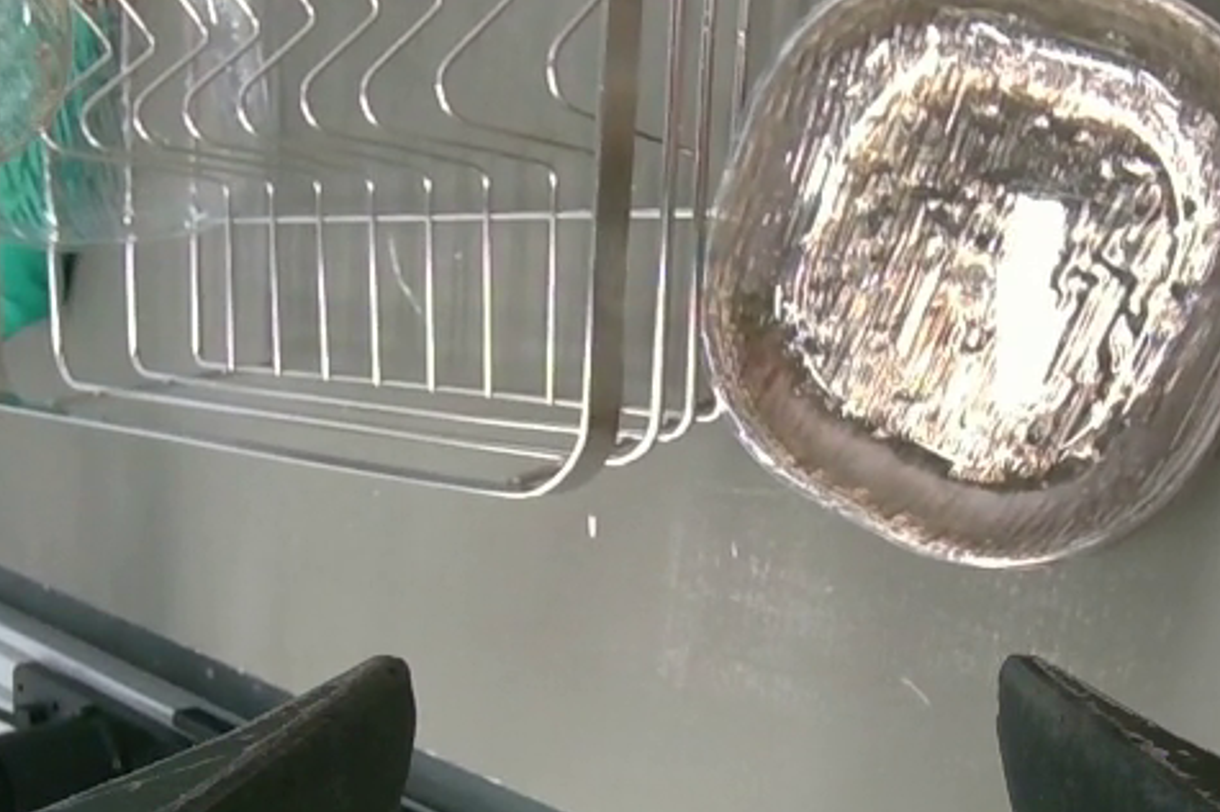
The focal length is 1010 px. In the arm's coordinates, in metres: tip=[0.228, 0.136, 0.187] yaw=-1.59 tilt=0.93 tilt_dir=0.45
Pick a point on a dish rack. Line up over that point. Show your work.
Dish rack: at (425, 276)
Where the gripper would land: (1012, 571)
Error right in the picture ≈ -0.238 m
Error up in the picture ≈ 0.105 m
Picture right, in the arm's axes = (cos(yaw), sin(yaw)) = (cos(-1.59), sin(-1.59)) = (-0.019, -1.000)
Picture up, in the arm's axes = (-sin(yaw), cos(yaw)) = (1.000, -0.019)
Move = error right × picture right + error up × picture up = -0.238 × (-0.019, -1.000) + 0.105 × (1.000, -0.019) = (0.110, 0.236) m
Target = tip + move = (0.228, 0.136) + (0.110, 0.236) = (0.338, 0.372) m
Length of the move = √(0.110² + 0.236²) = 0.260 m
Lined up before moving (within 0.02 m)? 0.260 ≥ 0.02, so no
